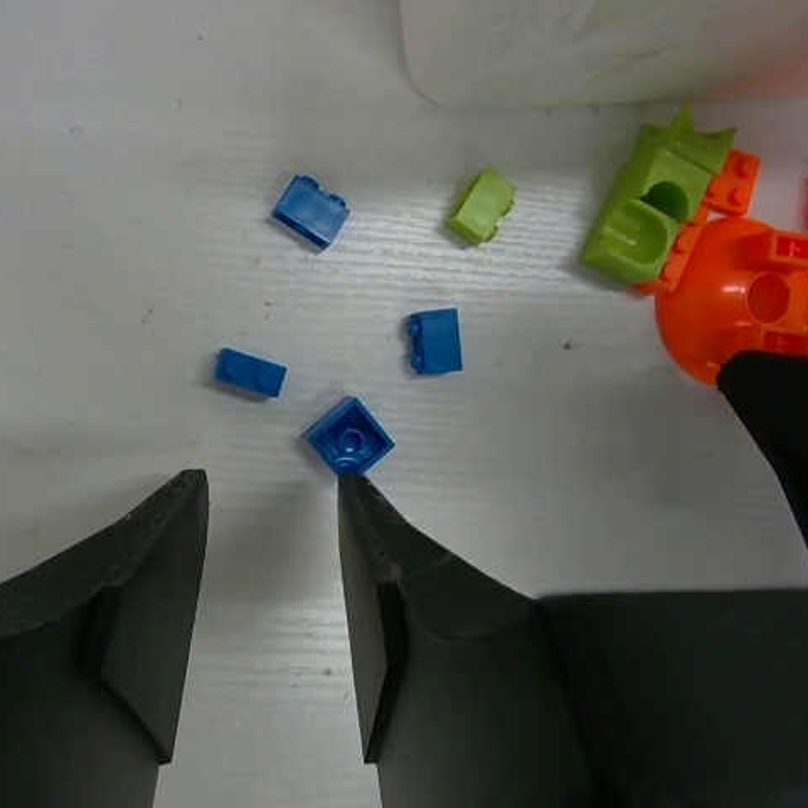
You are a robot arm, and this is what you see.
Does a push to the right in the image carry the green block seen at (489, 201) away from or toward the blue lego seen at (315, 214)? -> Away from
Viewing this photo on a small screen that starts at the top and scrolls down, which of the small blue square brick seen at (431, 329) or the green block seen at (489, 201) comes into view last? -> The small blue square brick
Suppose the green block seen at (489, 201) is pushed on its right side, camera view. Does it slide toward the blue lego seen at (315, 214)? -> Yes
